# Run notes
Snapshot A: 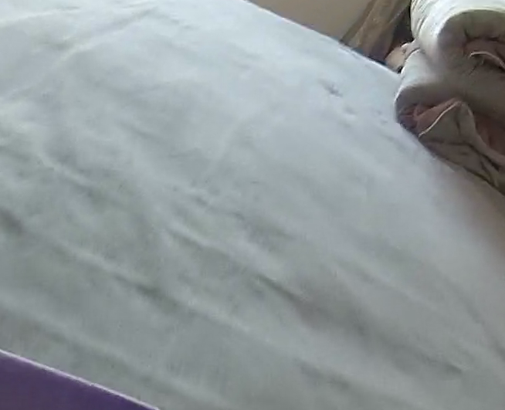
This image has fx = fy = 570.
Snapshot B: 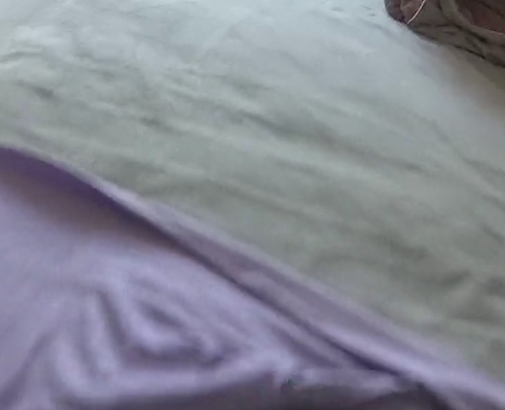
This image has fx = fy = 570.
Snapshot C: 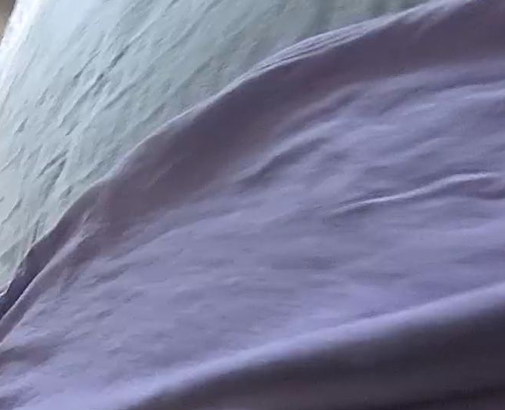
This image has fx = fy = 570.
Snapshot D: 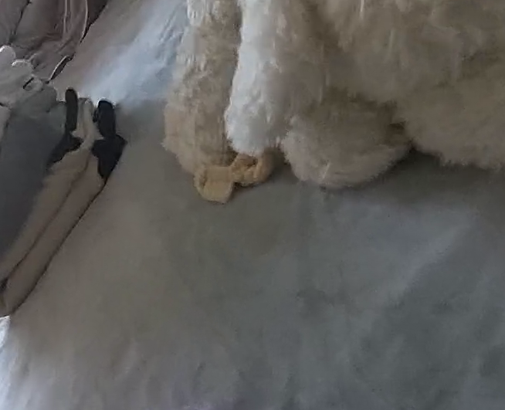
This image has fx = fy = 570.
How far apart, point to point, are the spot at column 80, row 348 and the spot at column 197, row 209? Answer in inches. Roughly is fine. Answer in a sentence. The Euclidean distance from the spot at column 80, row 348 to the spot at column 197, row 209 measures 4 inches.
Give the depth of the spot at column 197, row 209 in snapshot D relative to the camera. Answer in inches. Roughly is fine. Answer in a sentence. By my estimate, the spot at column 197, row 209 in snapshot D is 12 inches from the camera.
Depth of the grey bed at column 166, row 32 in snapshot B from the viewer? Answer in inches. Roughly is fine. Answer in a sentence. The picture puts the grey bed at column 166, row 32 in snapshot B at a depth of 22 inches.
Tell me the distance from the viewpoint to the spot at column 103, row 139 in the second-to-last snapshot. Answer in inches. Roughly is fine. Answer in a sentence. The picture puts the spot at column 103, row 139 in the second-to-last snapshot at a depth of 14 inches.
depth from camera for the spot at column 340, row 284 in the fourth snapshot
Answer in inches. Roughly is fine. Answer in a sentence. The spot at column 340, row 284 in the fourth snapshot lies at roughly 8 inches from the camera.
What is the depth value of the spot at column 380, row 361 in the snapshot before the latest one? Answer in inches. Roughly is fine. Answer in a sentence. The camera sees the spot at column 380, row 361 in the snapshot before the latest one at a depth of 4 inches.
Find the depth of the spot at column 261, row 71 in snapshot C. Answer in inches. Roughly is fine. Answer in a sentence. The spot at column 261, row 71 in snapshot C lies at roughly 8 inches from the camera.
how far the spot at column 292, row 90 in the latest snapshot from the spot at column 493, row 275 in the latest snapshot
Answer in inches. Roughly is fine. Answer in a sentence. The distance separating the spot at column 292, row 90 in the latest snapshot and the spot at column 493, row 275 in the latest snapshot is roughly 3 inches.
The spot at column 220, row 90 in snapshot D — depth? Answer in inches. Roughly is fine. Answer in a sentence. From where the picture was taken, the spot at column 220, row 90 in snapshot D is about 12 inches away.
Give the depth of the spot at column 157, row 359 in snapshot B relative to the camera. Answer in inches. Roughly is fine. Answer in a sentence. The depth of the spot at column 157, row 359 in snapshot B is 9 inches.
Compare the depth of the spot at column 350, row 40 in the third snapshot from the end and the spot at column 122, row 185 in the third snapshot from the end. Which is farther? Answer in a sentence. Of the spot at column 350, row 40 in the third snapshot from the end and the spot at column 122, row 185 in the third snapshot from the end, the one with the larger depth is the spot at column 350, row 40 in the third snapshot from the end.
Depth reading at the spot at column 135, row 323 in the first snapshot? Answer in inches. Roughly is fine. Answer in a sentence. From where the picture was taken, the spot at column 135, row 323 in the first snapshot is about 10 inches away.
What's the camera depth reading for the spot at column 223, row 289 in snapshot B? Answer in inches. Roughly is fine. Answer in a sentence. The camera sees the spot at column 223, row 289 in snapshot B at a depth of 11 inches.
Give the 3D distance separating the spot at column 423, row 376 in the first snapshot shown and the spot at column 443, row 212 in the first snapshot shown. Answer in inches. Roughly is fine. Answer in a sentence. As the crow flies, the spot at column 423, row 376 in the first snapshot shown to the spot at column 443, row 212 in the first snapshot shown is 12 inches.
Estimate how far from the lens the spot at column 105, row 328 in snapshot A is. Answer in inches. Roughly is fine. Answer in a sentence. The estimated depth of the spot at column 105, row 328 in snapshot A from the camera is 10 inches.
